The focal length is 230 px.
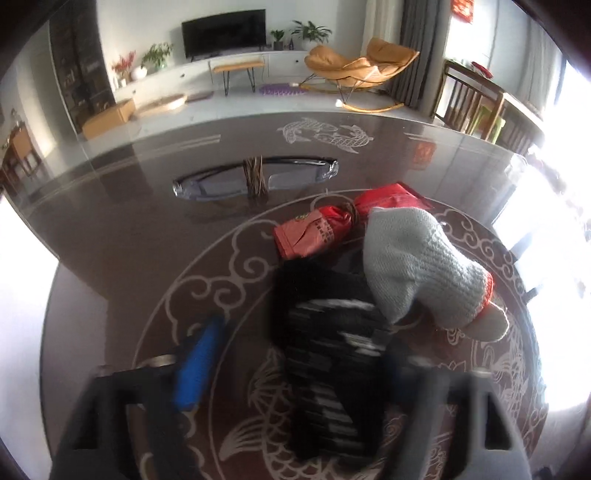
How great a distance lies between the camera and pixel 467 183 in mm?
216

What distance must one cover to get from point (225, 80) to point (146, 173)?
238.7 centimetres

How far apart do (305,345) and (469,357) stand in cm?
12.3

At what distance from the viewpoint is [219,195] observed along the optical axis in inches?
7.25

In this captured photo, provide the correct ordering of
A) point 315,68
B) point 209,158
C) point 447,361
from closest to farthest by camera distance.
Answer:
point 447,361 → point 209,158 → point 315,68

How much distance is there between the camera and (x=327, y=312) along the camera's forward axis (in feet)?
0.286

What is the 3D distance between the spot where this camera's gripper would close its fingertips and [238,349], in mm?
36

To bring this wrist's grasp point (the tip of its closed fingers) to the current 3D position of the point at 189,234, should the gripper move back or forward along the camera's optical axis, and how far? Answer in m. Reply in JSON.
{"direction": "forward", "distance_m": 0.030}

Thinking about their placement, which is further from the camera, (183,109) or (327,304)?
(183,109)

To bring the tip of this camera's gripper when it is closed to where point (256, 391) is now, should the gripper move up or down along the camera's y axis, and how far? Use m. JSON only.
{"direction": "down", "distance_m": 0.037}

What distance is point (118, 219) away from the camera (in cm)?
17.2

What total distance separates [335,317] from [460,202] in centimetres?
21.5

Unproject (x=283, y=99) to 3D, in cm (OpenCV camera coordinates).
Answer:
(-5.5, -137.0, 164.5)

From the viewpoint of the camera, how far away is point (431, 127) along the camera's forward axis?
306 mm

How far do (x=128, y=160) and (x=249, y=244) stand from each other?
0.241 m

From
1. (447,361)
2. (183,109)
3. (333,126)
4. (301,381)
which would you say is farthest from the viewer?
(183,109)

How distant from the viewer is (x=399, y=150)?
24.0 cm

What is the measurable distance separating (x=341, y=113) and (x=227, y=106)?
5.888ft

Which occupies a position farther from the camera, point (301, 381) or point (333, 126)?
point (333, 126)

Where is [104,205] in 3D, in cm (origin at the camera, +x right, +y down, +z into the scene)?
(-20.5, -5.6, 18.5)

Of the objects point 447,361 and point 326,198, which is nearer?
point 447,361

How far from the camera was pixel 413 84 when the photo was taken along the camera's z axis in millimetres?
1557

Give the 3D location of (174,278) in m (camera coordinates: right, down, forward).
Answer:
(-0.078, 0.015, 0.140)

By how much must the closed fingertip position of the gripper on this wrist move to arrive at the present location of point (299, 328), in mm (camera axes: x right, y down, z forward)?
(4, -6, -42)

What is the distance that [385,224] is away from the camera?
11.4 centimetres

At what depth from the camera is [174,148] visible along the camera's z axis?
0.238m

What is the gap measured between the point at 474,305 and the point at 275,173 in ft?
0.618
